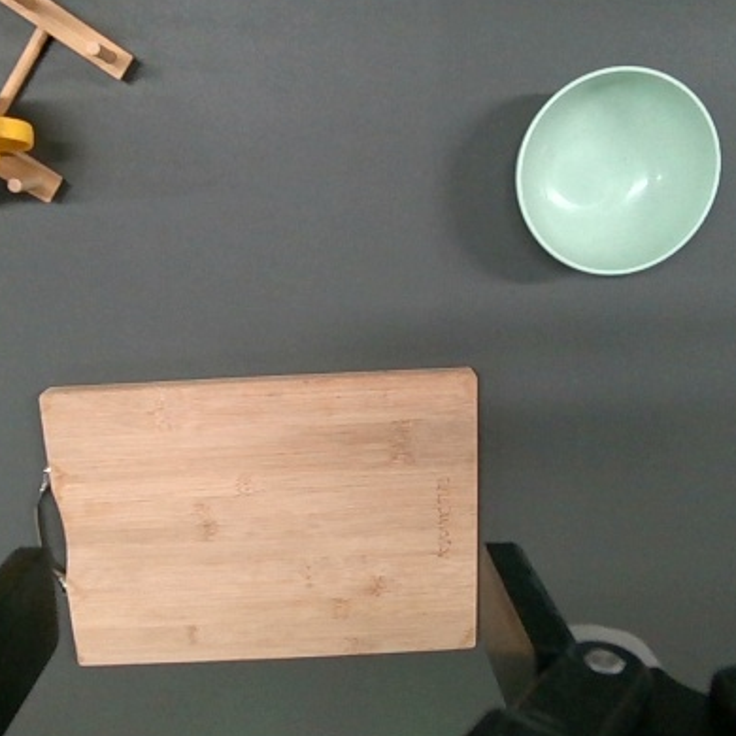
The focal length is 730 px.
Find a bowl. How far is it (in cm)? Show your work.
Position in the image: (619, 161)
Endpoints: (571, 265), (665, 76)
Size in pixels = sqrt((665 - 571)^2 + (265 - 76)^2) = 211 px
Actual size: about 13.6 cm
Depth = focal length * actual size / size in pixels = 730 * 13.6 / 211 = 47.1 cm
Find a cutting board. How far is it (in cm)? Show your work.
Position in the image: (259, 516)
Endpoints: (65, 527), (476, 508)
Size in pixels = sqrt((476 - 65)^2 + (527 - 508)^2) = 411 px
Actual size: about 32.5 cm
Depth = focal length * actual size / size in pixels = 730 * 32.5 / 411 = 57.7 cm
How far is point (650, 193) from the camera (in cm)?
51.7
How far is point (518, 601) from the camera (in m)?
0.125
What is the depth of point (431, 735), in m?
0.635
